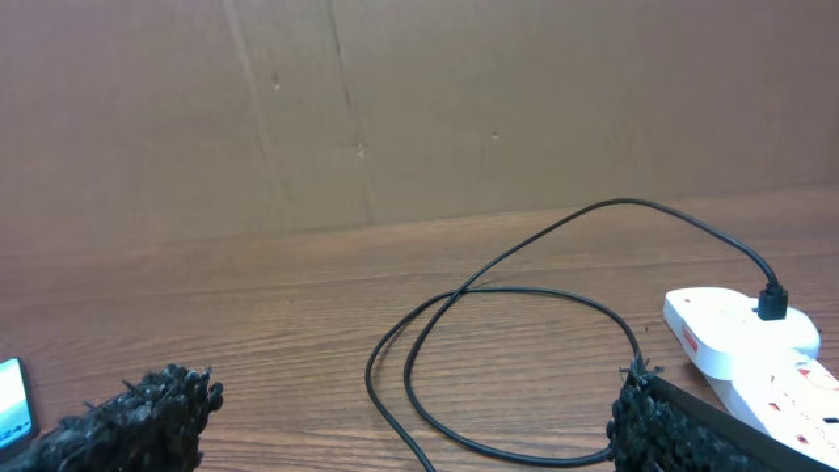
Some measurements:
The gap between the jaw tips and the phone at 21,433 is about 44.0 cm.
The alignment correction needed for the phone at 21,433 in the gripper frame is 33.1 cm left and 22.8 cm down.
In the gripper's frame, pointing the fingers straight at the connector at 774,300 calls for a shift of 22.4 cm right and 7.7 cm down.
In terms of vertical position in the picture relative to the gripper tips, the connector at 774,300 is further up.
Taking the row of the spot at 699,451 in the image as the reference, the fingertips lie above it.
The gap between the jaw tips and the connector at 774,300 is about 28.2 cm.
